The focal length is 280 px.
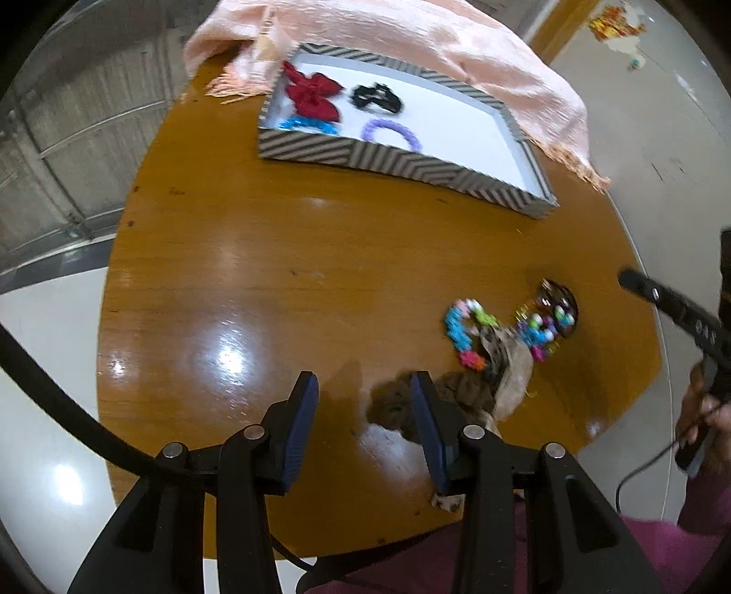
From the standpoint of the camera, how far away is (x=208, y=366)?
0.516 feet

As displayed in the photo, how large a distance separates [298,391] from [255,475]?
0.041 m

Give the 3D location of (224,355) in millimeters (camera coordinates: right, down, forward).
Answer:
(-91, 31, 162)

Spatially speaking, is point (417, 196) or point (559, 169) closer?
point (417, 196)

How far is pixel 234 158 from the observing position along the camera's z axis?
210mm

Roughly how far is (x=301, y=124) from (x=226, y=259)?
0.160 m

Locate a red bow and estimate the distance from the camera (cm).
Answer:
(313, 93), 22.4 cm

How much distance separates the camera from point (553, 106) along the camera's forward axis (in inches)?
12.91

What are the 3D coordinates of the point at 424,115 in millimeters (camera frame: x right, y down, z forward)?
(76, -247, 296)

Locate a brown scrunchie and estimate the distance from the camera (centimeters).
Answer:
(393,402), 16.6 centimeters

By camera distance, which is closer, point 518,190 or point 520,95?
point 518,190

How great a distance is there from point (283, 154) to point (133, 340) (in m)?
0.191

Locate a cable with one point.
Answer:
(639,470)

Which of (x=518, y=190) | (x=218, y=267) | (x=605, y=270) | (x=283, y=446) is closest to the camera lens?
(x=283, y=446)

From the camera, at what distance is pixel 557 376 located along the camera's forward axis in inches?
9.00

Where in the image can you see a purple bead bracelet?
(390,133)

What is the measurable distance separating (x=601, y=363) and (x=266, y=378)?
0.374m

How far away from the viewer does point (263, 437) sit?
0.239 feet

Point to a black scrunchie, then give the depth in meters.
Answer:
(377, 97), 0.276 meters

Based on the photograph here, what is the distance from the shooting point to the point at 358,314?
0.195 metres

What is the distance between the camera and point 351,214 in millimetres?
220

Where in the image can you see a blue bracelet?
(308,124)

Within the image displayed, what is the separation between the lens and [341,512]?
14.8 cm
